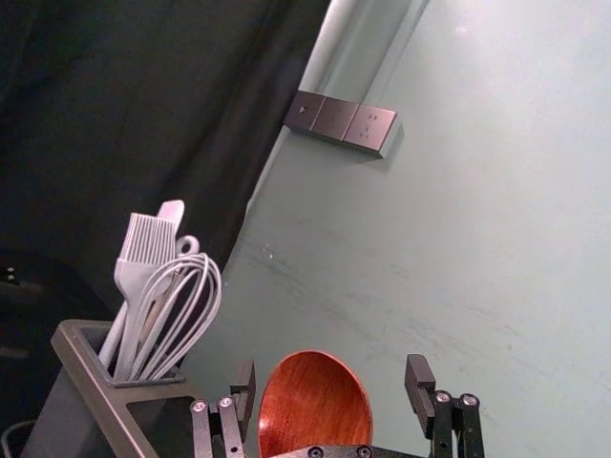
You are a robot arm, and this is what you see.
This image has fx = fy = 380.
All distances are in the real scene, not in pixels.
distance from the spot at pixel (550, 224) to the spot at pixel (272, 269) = 54.6 cm.
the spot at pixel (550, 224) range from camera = 60.4 cm.
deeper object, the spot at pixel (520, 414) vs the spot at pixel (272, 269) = The spot at pixel (272, 269).
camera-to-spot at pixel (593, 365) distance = 54.0 cm.
